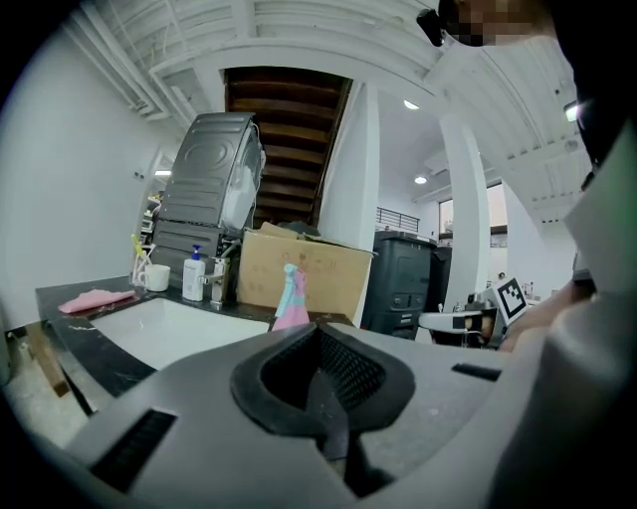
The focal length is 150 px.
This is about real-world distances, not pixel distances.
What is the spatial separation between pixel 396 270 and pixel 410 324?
45.9 centimetres

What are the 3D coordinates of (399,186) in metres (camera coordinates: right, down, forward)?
(1.805, -1.485, 2.959)

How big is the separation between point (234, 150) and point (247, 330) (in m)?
1.01

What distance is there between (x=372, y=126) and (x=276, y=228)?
106.0 centimetres

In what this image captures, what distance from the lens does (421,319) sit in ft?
0.70

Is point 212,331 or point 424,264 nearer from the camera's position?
point 212,331

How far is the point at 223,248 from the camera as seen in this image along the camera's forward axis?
821 mm

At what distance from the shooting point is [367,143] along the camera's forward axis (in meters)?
0.88

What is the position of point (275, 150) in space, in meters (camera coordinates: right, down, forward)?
(-0.569, -1.342, 1.706)

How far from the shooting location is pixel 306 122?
1.45 meters

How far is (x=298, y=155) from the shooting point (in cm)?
175.8

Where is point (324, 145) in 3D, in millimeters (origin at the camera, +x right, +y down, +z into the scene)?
(79, -1358, 1663)

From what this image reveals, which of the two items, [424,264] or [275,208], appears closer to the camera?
[424,264]

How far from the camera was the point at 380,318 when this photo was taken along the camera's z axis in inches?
38.78

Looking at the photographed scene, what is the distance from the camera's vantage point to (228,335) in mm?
343

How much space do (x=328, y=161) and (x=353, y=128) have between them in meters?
0.67

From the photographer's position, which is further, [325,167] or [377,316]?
[325,167]

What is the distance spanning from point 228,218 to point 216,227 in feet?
0.30

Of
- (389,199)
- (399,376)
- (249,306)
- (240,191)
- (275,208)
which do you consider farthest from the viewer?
(389,199)

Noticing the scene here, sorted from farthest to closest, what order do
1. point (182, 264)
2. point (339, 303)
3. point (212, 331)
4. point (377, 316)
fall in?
point (377, 316) → point (182, 264) → point (339, 303) → point (212, 331)

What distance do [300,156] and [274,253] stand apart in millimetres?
1757

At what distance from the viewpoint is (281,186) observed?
2.31 meters

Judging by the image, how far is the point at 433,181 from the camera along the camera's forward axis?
2756 millimetres
